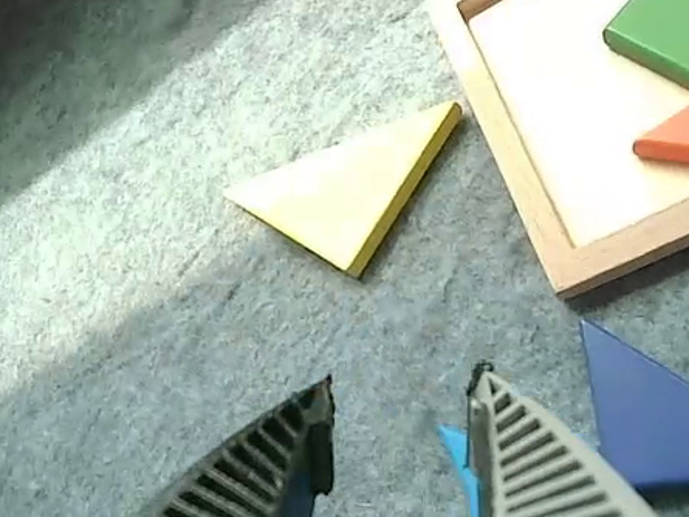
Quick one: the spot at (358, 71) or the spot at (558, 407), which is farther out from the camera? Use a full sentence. Of the pair the spot at (558, 407) and the spot at (358, 71), the one farther out is the spot at (358, 71).
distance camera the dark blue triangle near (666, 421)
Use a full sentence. The dark blue triangle near (666, 421) sits 17.1 cm from the camera.
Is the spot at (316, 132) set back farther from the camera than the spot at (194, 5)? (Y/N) N
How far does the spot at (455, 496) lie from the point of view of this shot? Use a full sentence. The spot at (455, 496) appears at a camera distance of 19.9 cm.
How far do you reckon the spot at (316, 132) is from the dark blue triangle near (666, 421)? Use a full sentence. Between the spot at (316, 132) and the dark blue triangle near (666, 421), the distance is 16.1 cm.
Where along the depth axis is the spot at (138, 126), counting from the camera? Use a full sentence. Relative to the camera, the spot at (138, 126) sits at a depth of 32.0 cm.
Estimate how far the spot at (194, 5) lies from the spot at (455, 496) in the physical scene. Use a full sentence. Between the spot at (455, 496) and the spot at (194, 5), the distance is 24.6 cm.
